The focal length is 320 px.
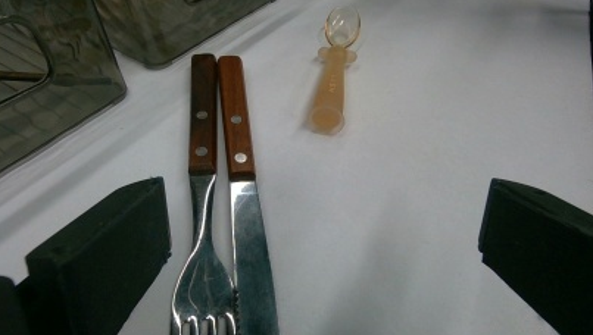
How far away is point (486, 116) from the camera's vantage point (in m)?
0.211

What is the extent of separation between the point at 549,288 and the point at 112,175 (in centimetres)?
17.0

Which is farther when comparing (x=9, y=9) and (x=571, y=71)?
(x=571, y=71)

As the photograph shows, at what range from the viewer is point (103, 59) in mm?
169

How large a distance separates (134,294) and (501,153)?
0.202m

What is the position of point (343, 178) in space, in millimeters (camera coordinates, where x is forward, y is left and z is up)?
(168, -25, -6)

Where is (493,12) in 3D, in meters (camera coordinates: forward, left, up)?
(0.316, -0.196, 0.155)

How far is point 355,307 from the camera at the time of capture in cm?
12.7

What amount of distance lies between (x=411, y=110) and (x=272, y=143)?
3.75 inches

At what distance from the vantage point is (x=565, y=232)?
61 mm

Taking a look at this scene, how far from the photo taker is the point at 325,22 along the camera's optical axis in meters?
0.274

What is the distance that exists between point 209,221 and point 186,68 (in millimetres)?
122

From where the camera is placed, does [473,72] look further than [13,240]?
Yes

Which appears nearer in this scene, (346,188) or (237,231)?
(237,231)

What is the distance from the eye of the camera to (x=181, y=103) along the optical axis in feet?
0.634

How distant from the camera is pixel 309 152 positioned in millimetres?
177

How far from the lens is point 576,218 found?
2.45 inches
